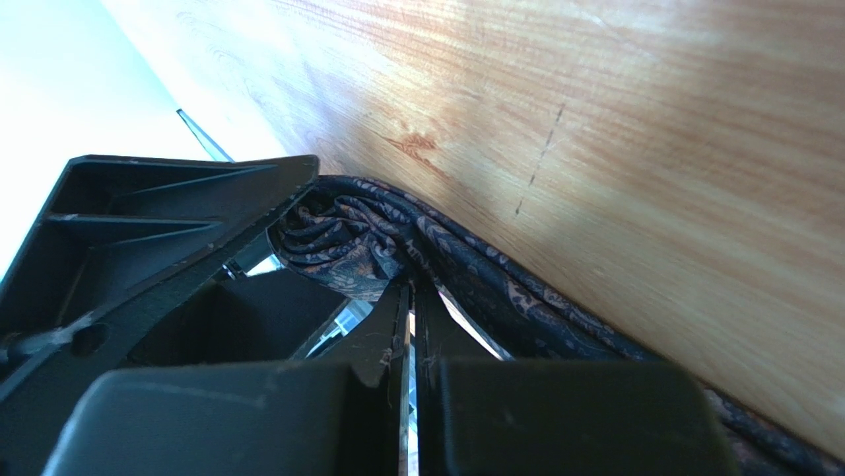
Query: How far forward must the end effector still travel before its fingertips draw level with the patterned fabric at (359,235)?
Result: 0.009 metres.
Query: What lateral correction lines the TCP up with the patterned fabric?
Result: Left 0.019 metres.
